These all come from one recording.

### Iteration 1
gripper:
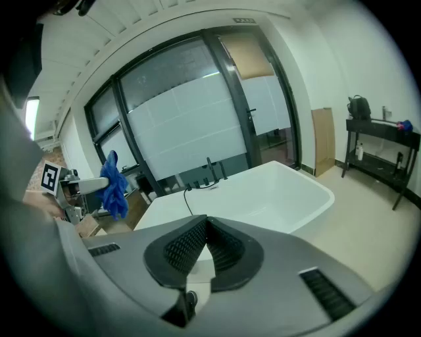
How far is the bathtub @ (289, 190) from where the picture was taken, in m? About 0.559 m.
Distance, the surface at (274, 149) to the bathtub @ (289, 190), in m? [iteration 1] approx 0.706 m

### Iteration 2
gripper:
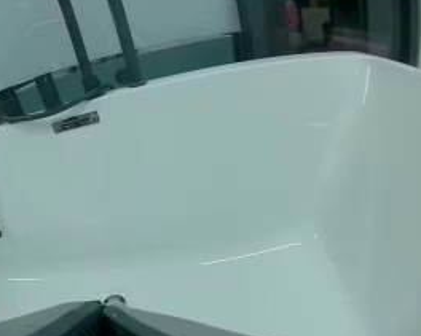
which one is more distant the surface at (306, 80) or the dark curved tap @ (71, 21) The surface at (306, 80), it's more distant.
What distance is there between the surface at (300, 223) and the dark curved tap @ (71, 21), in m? approx 0.650 m

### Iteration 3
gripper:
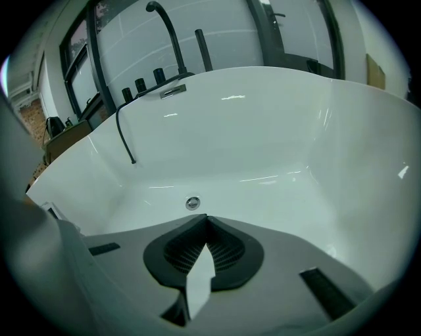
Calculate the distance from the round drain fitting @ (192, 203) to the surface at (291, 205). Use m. About 0.378 m, straight-line.

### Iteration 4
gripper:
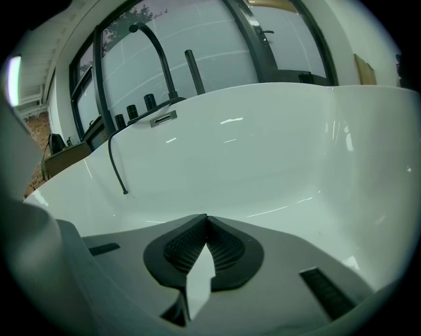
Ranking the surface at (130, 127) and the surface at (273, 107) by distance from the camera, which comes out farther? Probably the surface at (130, 127).
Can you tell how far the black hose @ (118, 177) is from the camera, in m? 0.343 m, roughly.
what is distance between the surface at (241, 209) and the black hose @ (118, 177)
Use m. Just about 0.521 m.
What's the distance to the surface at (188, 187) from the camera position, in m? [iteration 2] Estimated at 0.501 m.
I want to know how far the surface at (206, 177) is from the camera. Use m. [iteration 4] Estimated at 0.305 m.
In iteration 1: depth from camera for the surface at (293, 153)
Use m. Looks like 1.060 m.
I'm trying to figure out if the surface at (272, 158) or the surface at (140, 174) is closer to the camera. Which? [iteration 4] That's the surface at (272, 158).
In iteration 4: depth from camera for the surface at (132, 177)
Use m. It's roughly 0.345 m from the lens.
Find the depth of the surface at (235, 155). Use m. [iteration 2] 0.499 m, roughly.
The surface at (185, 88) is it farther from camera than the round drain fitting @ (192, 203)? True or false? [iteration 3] false
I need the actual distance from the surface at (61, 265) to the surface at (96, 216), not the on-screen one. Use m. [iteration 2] 0.191 m
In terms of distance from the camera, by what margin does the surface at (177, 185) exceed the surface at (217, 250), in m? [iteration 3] Around 0.367 m, I think.
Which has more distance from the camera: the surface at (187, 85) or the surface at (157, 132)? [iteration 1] The surface at (157, 132), by depth.
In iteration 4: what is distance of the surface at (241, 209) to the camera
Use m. Somewhere near 0.320 m.
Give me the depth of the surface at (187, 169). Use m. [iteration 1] 1.165 m from the camera.
